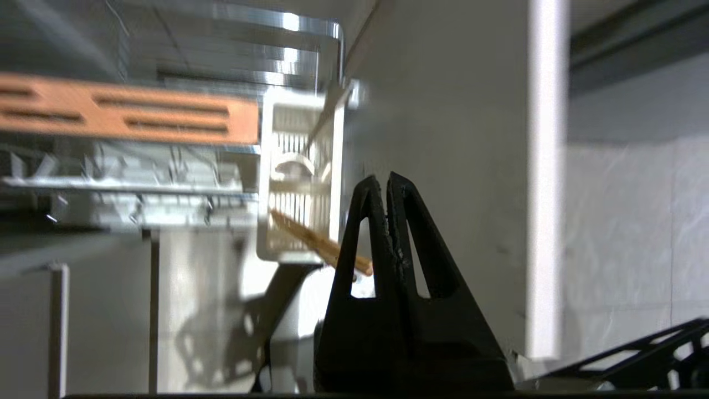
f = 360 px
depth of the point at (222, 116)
Close to 36.1 cm.
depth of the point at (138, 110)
Close to 34.6 cm.
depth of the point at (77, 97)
Close to 33.5 cm.
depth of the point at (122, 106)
Close to 34.3 cm.
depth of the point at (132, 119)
Close to 34.5 cm.
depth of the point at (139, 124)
Close to 35.0 cm.
